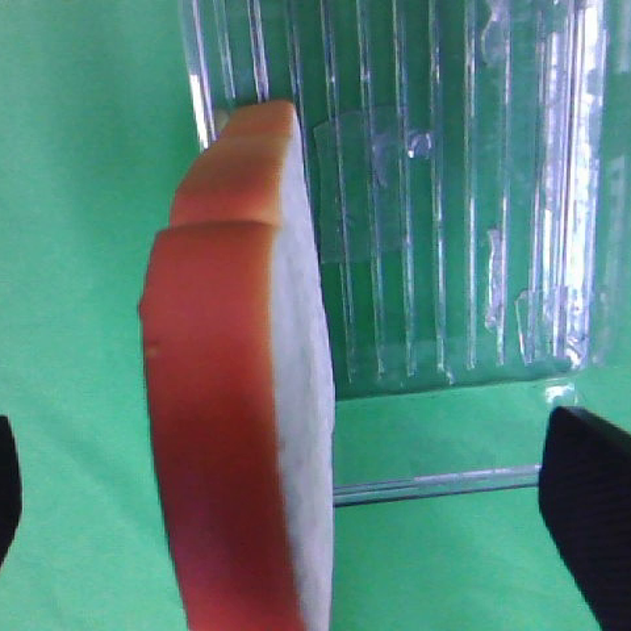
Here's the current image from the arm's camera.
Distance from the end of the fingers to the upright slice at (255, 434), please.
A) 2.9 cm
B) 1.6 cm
A

